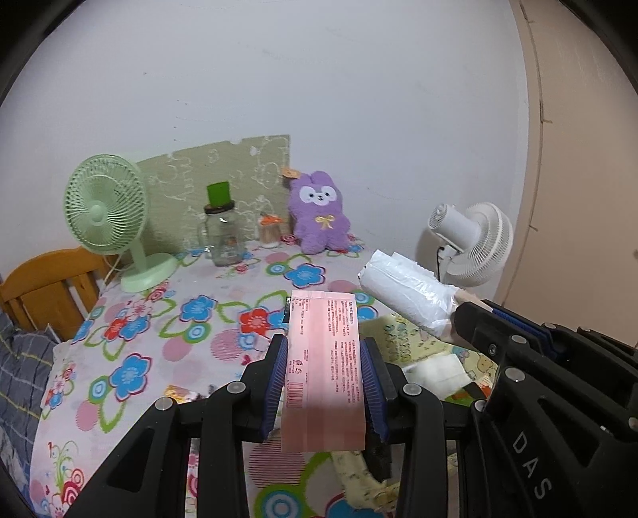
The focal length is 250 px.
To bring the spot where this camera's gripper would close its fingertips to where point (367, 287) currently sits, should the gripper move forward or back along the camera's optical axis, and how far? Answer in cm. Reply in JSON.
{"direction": "forward", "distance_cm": 2.5}

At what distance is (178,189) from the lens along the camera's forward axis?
1.777 feet

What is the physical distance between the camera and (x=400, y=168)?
68.1 centimetres

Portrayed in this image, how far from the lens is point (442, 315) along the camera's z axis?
4.91 inches

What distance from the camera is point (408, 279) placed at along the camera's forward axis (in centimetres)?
14.0

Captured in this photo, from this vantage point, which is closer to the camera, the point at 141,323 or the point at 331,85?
the point at 141,323

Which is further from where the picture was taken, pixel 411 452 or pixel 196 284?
pixel 196 284

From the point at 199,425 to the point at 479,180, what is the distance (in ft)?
3.489

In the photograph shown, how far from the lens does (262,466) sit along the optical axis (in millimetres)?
187

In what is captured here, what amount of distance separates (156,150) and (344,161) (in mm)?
520

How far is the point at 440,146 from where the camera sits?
2.190ft

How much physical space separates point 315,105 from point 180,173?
395 mm

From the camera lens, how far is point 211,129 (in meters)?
0.491

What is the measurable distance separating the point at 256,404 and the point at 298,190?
1.862 feet

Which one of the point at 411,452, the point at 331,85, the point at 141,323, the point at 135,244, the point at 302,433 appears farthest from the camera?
the point at 331,85

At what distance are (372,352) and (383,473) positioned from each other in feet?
0.455

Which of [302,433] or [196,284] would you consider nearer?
[302,433]

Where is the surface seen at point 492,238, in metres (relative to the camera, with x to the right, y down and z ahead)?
(0.489, -0.114, 0.574)

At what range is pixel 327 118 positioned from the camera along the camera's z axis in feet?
1.825

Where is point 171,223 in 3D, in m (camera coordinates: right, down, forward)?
(-0.416, -0.153, 0.578)

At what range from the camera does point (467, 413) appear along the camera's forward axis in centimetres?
6.5

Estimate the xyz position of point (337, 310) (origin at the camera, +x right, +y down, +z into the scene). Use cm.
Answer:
(0.9, 1.8, 13.9)

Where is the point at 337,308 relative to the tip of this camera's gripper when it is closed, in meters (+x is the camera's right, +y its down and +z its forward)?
(0.009, -0.018, 0.009)

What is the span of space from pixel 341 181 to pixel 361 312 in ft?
1.397

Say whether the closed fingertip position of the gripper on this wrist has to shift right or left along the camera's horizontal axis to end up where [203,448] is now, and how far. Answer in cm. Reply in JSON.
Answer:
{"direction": "left", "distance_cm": 3.1}

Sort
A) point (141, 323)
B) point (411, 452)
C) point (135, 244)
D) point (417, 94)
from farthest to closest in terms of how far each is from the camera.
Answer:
point (417, 94) → point (135, 244) → point (141, 323) → point (411, 452)

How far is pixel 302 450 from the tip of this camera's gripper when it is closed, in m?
0.059
